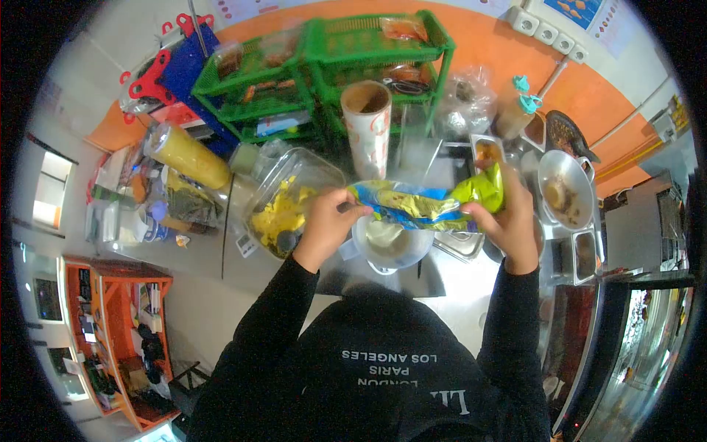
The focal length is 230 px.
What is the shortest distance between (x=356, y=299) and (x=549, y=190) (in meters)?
0.749

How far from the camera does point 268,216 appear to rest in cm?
62.2

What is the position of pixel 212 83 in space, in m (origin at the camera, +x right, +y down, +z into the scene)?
(-0.401, -0.387, 0.431)

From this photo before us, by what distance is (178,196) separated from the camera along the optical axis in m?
0.508

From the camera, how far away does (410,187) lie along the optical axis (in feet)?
0.878

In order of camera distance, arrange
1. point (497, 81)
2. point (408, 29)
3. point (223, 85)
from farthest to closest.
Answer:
point (497, 81), point (223, 85), point (408, 29)

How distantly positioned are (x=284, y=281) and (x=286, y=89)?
1.810ft

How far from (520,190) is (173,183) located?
793 mm

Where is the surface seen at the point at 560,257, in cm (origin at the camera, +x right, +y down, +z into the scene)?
(72.9, 12.0, 56.2)

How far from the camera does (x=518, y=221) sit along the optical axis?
0.730 feet

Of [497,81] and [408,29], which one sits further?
[497,81]

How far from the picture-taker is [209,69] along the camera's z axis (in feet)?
1.331

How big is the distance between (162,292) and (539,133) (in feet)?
8.792

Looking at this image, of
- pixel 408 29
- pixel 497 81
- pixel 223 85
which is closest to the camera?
pixel 408 29

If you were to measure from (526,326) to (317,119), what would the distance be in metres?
0.759

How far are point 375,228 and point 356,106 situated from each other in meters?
0.290

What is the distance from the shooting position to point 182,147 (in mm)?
487

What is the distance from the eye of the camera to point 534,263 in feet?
0.801

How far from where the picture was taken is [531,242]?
23.4 cm

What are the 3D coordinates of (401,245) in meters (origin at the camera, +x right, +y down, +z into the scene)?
(0.105, 0.050, 0.543)

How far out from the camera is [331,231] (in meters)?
0.349
